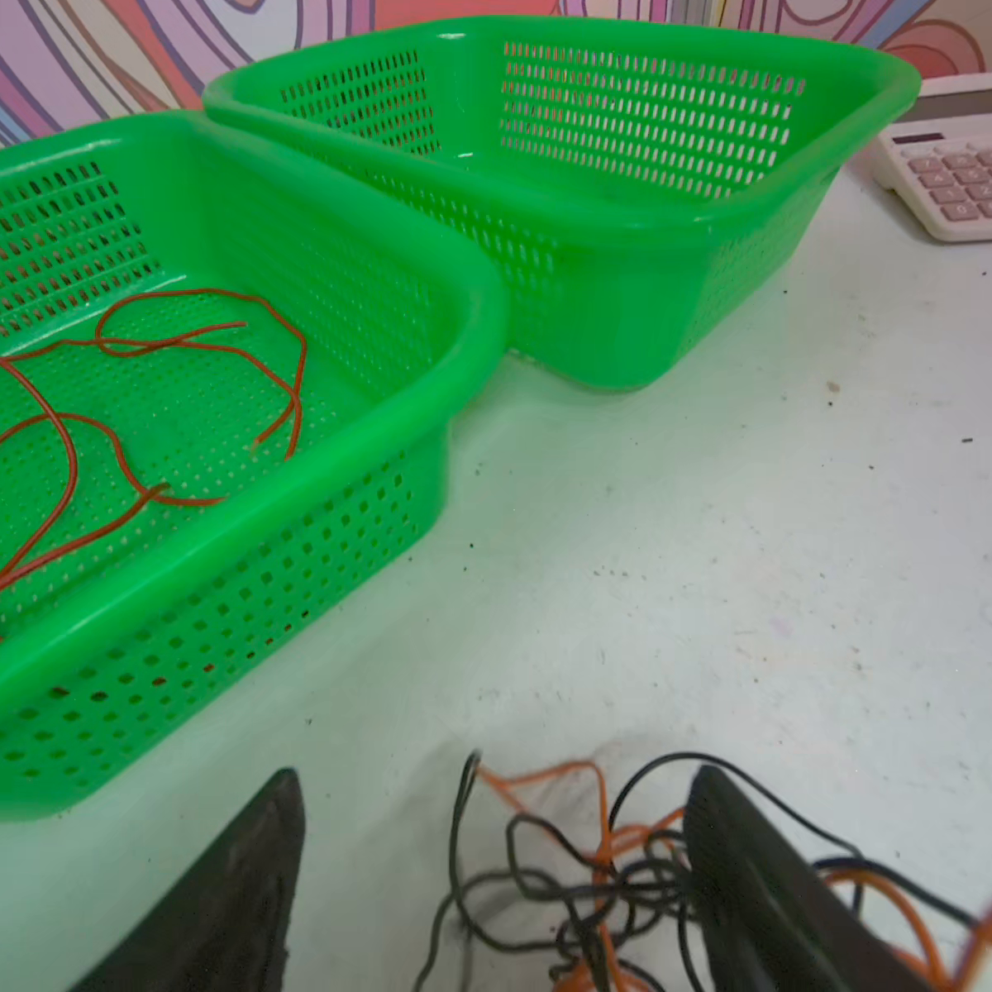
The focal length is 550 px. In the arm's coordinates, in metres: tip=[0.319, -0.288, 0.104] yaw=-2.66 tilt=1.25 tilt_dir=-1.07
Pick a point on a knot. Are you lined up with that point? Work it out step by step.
Knot: at (589, 866)
Where the gripper would land if it went straight down: (514, 915)
Gap right in the image ≈ 0.023 m
Gap up in the image ≈ 0.009 m
Image right, in the arm's axes = (cos(yaw), sin(yaw)) = (cos(-2.66), sin(-2.66)) = (-0.886, -0.463)
Image up, in the arm's axes = (-sin(yaw), cos(yaw)) = (0.463, -0.886)
Move = gap right × image right + gap up × image up = 0.023 × (-0.886, -0.463) + 0.009 × (0.463, -0.886) = (-0.016, -0.019) m
Target = tip + move = (0.319, -0.288) + (-0.016, -0.019) = (0.303, -0.307) m
Length of the move = √((-0.016)² + (-0.019)²) = 0.025 m
Lined up (within 0.02 m)? 0.025 ≥ 0.02, so no
